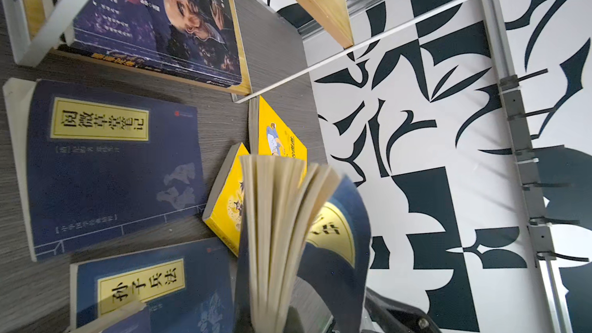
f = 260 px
Prompt: In a depth map coloured red for near and blue for far, would the yellow cartoon book @ (223, 211) be bluer than the navy book @ (105, 149)?
Response: Yes

Prompt: Someone meant to say 'the left one' of the navy book @ (105, 149) and the yellow cartoon book @ (223, 211), as the camera sees them, but said 'the right one' by mistake. Which did they intend, the navy book @ (105, 149) or the yellow cartoon book @ (223, 211)?
Response: The navy book

Prompt: Which direction, as seen by the camera, would carry the yellow cartoon book @ (223, 211) toward the navy book @ (105, 149) rather than away from it: left or right?
Response: Left

